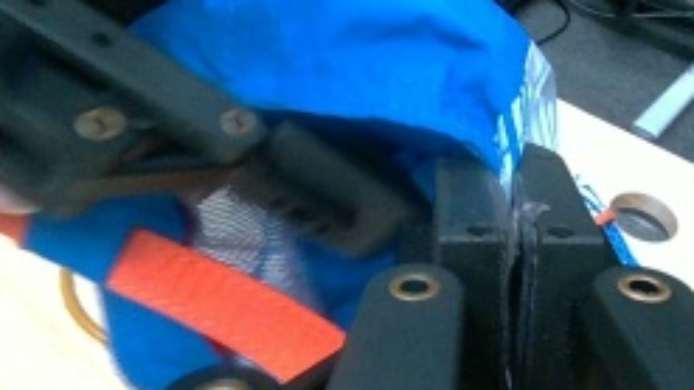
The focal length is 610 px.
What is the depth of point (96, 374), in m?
0.313
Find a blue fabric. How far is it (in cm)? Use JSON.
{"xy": [372, 51], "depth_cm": 10.3}
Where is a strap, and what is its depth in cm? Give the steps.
Location: (217, 304)
Edges: (209, 340), (243, 275)
Apparent span = sqrt((243 - 209)^2 + (340 - 275)^2) = 73 px
Real span ≈ 1.4 cm
Distance from the camera = focal length * real span / apparent span = 610 * 1.4 / 73 = 11.7 cm
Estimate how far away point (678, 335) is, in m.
0.061
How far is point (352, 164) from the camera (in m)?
0.107
